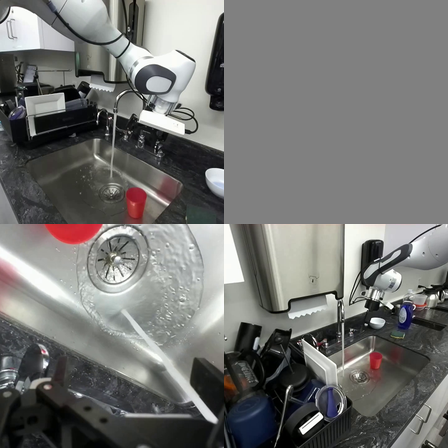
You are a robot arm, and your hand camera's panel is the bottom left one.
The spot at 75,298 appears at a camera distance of 0.394 meters.
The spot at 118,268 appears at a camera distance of 0.397 meters.
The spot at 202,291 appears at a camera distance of 0.488 meters.
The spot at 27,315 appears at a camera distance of 0.279 meters.
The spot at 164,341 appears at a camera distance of 0.530 meters.
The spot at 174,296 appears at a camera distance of 0.471 meters.
